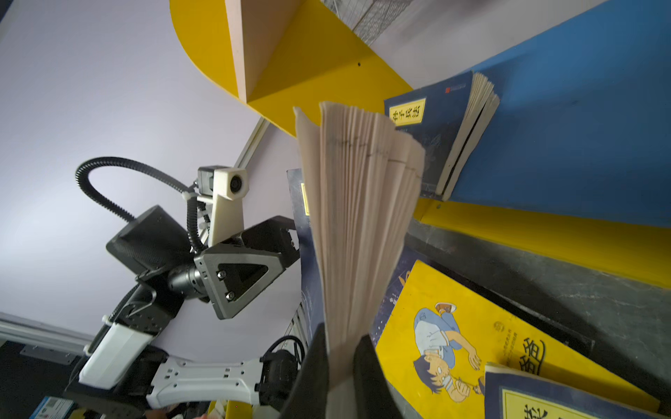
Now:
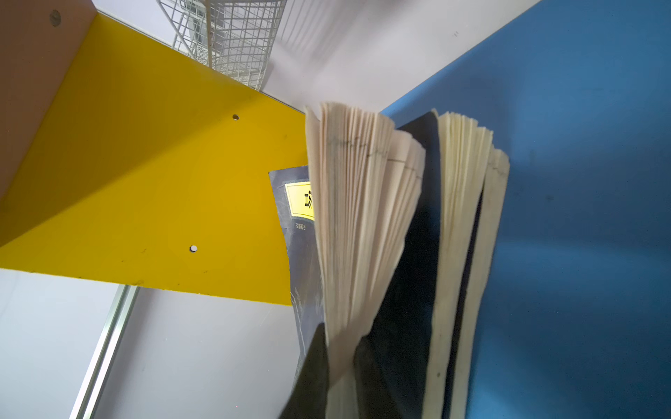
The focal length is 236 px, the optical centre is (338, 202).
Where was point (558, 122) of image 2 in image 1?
[521, 85]
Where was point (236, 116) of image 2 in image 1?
[359, 64]
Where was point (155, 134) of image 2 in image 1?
[320, 63]
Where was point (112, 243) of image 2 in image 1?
[294, 114]
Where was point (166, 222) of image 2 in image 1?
[317, 112]
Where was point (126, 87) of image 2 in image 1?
[313, 34]
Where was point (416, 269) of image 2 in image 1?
[450, 130]
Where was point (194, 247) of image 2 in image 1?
hidden
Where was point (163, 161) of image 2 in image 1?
[321, 79]
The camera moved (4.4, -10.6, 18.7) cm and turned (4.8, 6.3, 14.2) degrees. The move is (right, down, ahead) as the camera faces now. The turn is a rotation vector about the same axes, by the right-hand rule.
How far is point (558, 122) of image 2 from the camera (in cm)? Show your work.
Same point in image 1: (521, 85)
Lens distortion: small, but non-square pixels can throw off triangulation
Depth by eye ≈ 10.0 cm
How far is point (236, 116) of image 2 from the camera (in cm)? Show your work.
Same point in image 1: (359, 64)
Lens distortion: small, but non-square pixels can throw off triangulation
Depth by eye ≈ 24.5 cm
